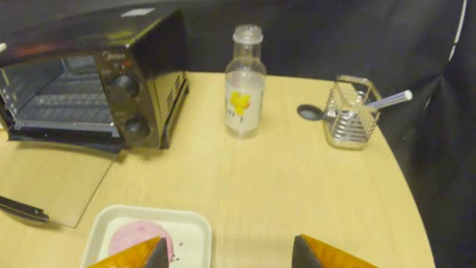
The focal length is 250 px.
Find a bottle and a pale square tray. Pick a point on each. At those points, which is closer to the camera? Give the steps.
Bottle: pixel (244, 80), depth ≈ 37.3 cm
Pale square tray: pixel (193, 265), depth ≈ 26.7 cm
Comparison: 26.7 < 37.3
Closer: pale square tray
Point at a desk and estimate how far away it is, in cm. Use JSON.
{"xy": [272, 186], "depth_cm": 38.1}
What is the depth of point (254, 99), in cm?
39.7
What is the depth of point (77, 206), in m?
0.311
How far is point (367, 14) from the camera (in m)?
0.538
